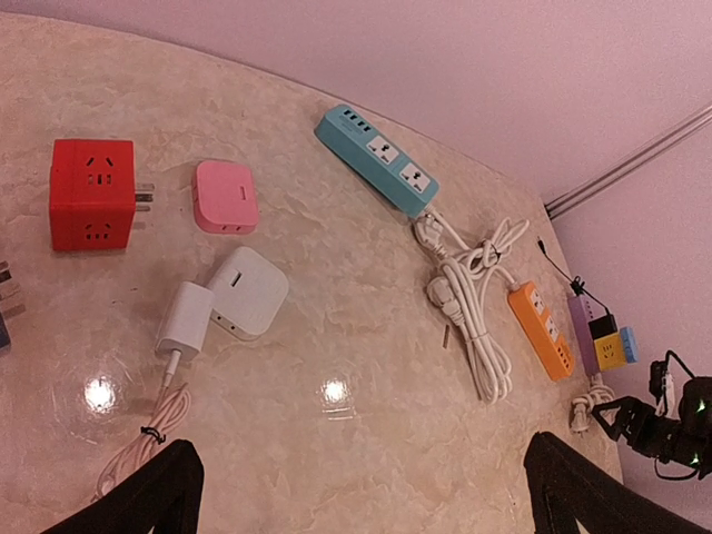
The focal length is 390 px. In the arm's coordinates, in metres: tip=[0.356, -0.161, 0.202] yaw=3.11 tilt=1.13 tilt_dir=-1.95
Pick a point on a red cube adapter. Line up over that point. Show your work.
Red cube adapter: at (92, 188)
Spot straight below the gripper: (193, 467)
Gap right in the picture: about -0.112 m
Gap up in the picture: about 0.147 m
Picture right, in the arm's axes = (cos(yaw), sin(yaw)) = (cos(3.11), sin(3.11)) = (-1.000, 0.032)
Picture up, in the arm's axes = (-sin(yaw), cos(yaw)) = (-0.032, -1.000)
Move = gap right * picture right + gap up * picture up = -0.112 * (-1.000, 0.032) + 0.147 * (-0.032, -1.000) = (0.107, -0.151) m
Target = tip + move = (0.356, -0.161) + (0.107, -0.151) = (0.463, -0.312) m
Distance to move = sqrt(0.107^2 + (-0.151)^2) = 0.185 m
Lined up before the move (within 0.02 m)? 0.185 >= 0.02, so no
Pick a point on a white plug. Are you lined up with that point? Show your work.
White plug: at (250, 288)
Spot straight below the gripper: (193, 467)
Gap right in the picture: about 0.023 m
Gap up in the picture: about 0.138 m
Picture right, in the arm's axes = (cos(yaw), sin(yaw)) = (cos(3.11), sin(3.11)) = (-1.000, 0.032)
Picture up, in the arm's axes = (-sin(yaw), cos(yaw)) = (-0.032, -1.000)
Move = gap right * picture right + gap up * picture up = 0.023 * (-1.000, 0.032) + 0.138 * (-0.032, -1.000) = (-0.027, -0.137) m
Target = tip + move = (0.356, -0.161) + (-0.027, -0.137) = (0.329, -0.298) m
Distance to move = sqrt((-0.027)^2 + (-0.137)^2) = 0.140 m
Lined up (within 0.02 m)? 0.140 >= 0.02, so no
